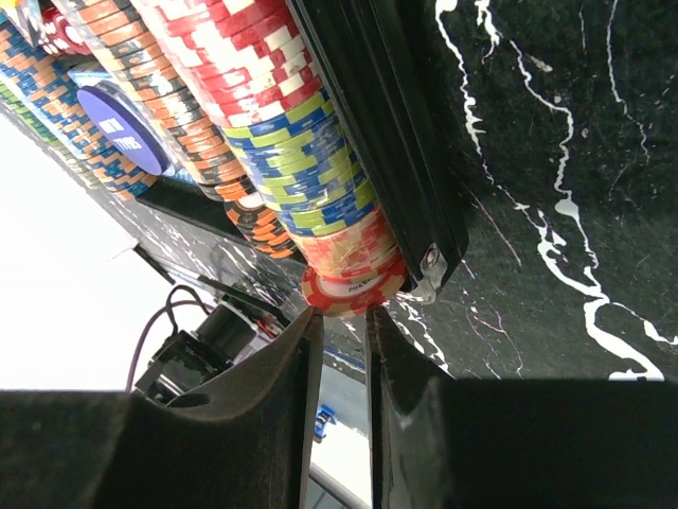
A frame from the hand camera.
**Question:** Give an estimate of the distance between the spot at pixel [541, 39] and the spot at pixel [589, 153]. Give it in cm.
**Answer:** 3.2

**Question:** How far from the camera would you say the spot at pixel [491, 383] is (cm)?
**Answer:** 3.4

**Question:** What is the range offset of the spot at pixel [589, 153] behind the spot at pixel [284, 438] (cm)?
**Answer:** 2.2

**Question:** distance the spot at pixel [280, 379] and the spot at pixel [231, 23]
Give it in cm.
**Answer:** 7.2

**Question:** farther from camera: the spot at pixel [231, 23] or the spot at pixel [111, 106]?
**Answer:** spot at pixel [111, 106]

**Question:** Along the viewing direction, how far away is the spot at pixel [280, 379] (cm)?
**Answer:** 8.6

**Question:** Find the depth of the spot at pixel [541, 39]. Give it in cm.
**Answer:** 9.9

